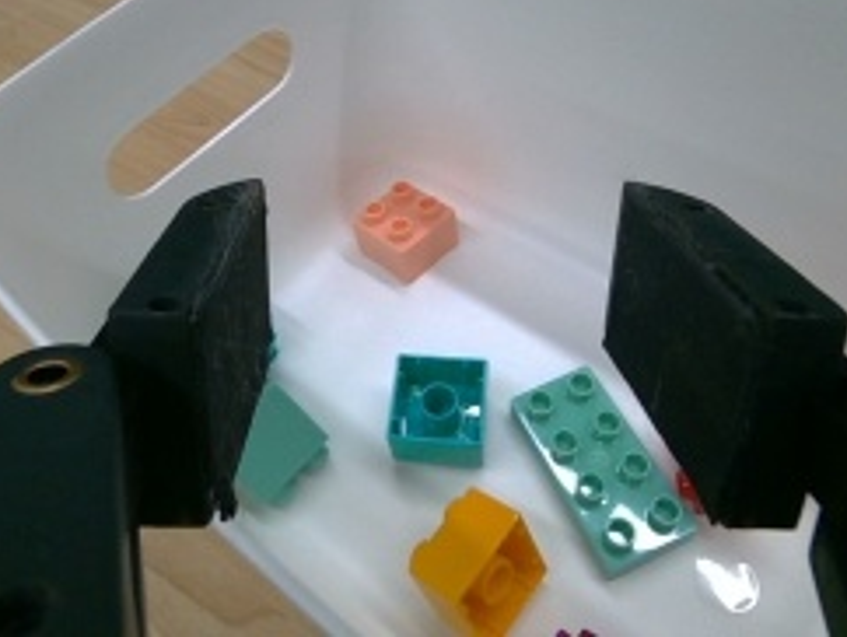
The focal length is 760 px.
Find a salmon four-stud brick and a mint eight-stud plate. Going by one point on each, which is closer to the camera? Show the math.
Salmon four-stud brick: pixel (407, 225), depth ≈ 30.6 cm
Mint eight-stud plate: pixel (600, 470), depth ≈ 24.7 cm
Compare the depths: 24.7 < 30.6
Closer to the camera: mint eight-stud plate
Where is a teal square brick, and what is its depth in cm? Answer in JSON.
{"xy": [439, 411], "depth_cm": 26.5}
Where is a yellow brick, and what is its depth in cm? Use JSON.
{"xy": [481, 554], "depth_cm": 21.7}
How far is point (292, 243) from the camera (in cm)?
32.6
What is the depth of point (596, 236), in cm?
29.6
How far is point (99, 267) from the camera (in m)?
0.25
